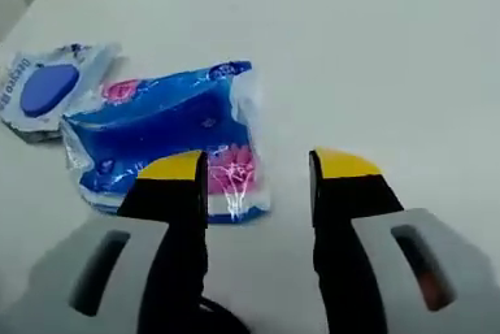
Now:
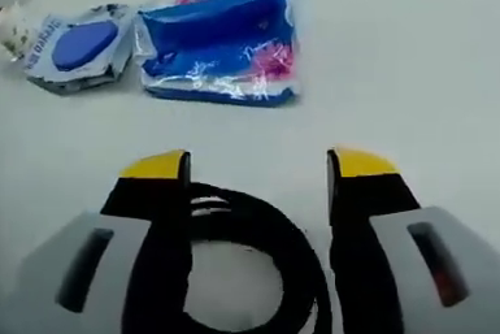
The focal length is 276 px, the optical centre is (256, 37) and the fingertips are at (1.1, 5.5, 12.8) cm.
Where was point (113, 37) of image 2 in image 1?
[74, 82]
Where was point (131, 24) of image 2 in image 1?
[90, 69]
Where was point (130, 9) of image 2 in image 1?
[91, 51]
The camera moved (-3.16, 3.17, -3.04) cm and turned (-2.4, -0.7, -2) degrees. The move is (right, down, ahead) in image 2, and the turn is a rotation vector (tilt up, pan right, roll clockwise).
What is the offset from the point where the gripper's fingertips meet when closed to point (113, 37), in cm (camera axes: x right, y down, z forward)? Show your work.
Same point in image 1: (74, 82)
Lens distortion: too large to triangulate
Depth by eye ≈ 27.3 cm
Right of the camera ≈ -15.6 cm
Down from the camera ≈ -0.1 cm
From the fingertips = (right, down, depth) - fingertips = (-15.6, -0.1, 27.3) - (1.1, 5.5, 12.8) = (-16.7, -5.6, 14.5) cm
Would closing now pinch that exact spot? no
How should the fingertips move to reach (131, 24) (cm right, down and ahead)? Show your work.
Same point in image 1: (90, 69)
Lens distortion: too large to triangulate
Depth by eye ≈ 26.7 cm
Right of the camera ≈ -13.0 cm
Down from the camera ≈ -1.4 cm
From the fingertips = (right, down, depth) - fingertips = (-13.0, -1.4, 26.7) - (1.1, 5.5, 12.8) = (-14.1, -6.9, 13.9) cm
Would closing now pinch that exact spot? no
